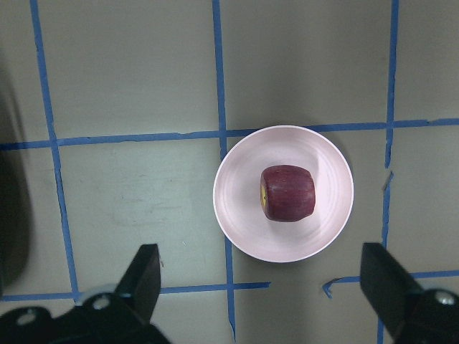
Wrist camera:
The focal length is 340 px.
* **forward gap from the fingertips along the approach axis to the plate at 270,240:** 32.0 cm.
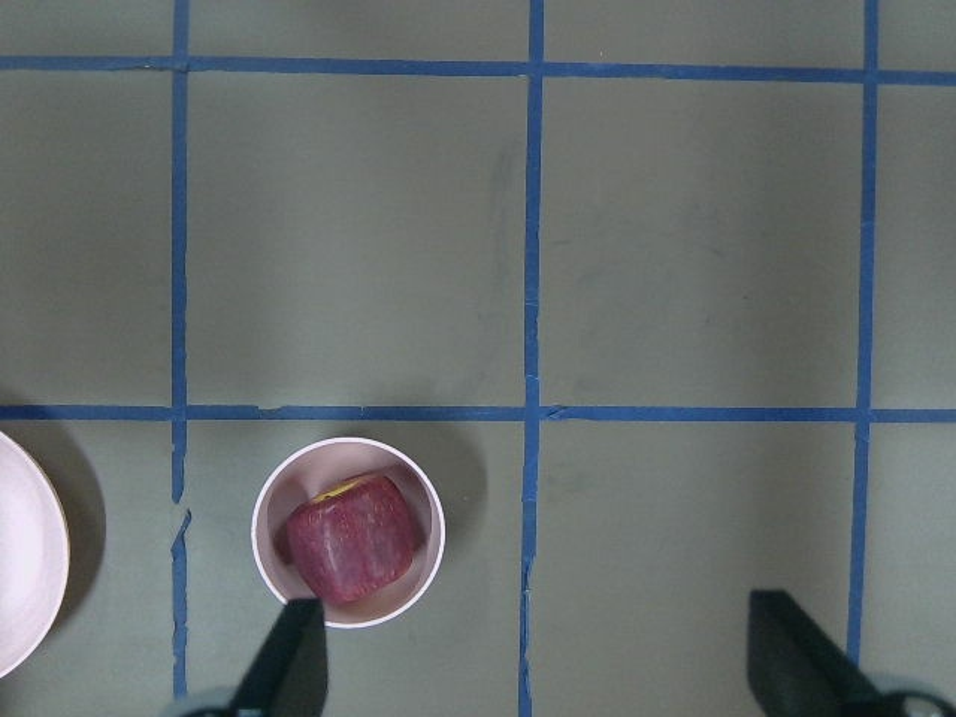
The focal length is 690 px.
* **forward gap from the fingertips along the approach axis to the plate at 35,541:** 29.9 cm.
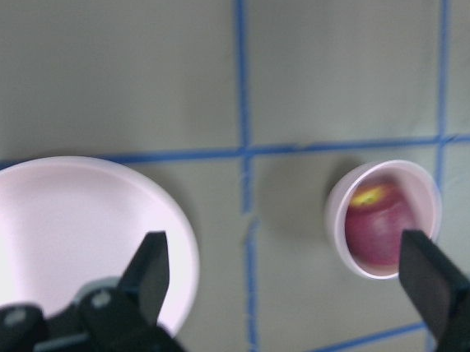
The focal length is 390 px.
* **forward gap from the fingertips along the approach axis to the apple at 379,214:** 21.6 cm.
